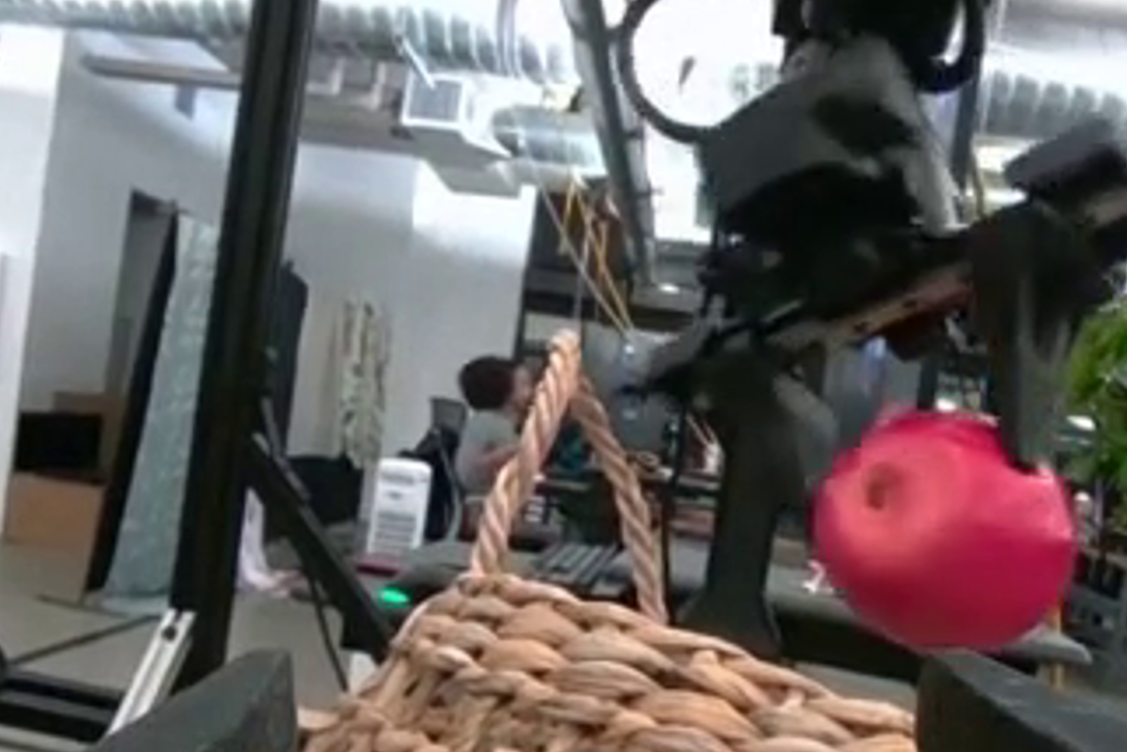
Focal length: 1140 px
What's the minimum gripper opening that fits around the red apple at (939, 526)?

8.0 cm.

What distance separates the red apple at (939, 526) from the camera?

34.8 cm.

